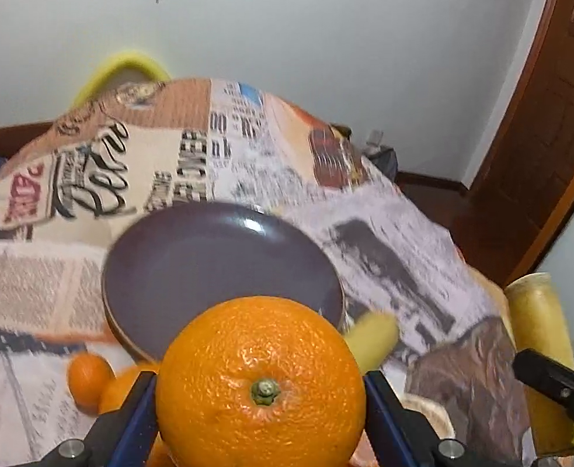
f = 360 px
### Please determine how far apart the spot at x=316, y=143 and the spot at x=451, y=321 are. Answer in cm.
41.8

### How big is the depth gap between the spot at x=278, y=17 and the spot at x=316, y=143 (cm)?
67.6

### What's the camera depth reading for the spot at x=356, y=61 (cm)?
156.4

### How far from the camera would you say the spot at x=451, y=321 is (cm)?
34.7

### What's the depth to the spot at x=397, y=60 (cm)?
161.3

